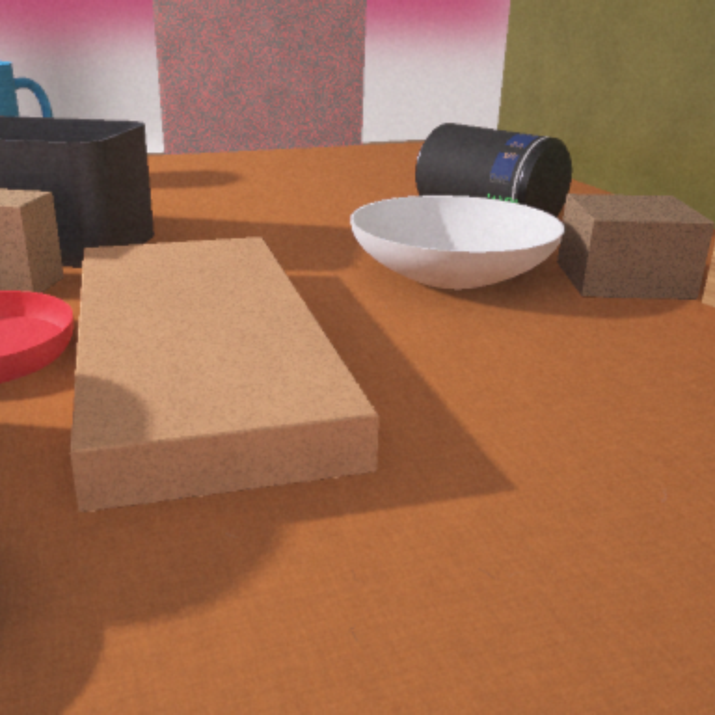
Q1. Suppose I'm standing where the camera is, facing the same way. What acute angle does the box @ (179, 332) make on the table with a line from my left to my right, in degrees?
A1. 73

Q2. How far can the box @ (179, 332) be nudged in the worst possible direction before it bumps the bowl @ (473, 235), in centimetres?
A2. 6

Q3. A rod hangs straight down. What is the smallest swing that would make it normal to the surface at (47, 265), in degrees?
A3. 90

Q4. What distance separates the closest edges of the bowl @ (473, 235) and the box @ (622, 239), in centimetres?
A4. 1

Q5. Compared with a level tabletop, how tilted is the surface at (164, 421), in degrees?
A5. 0

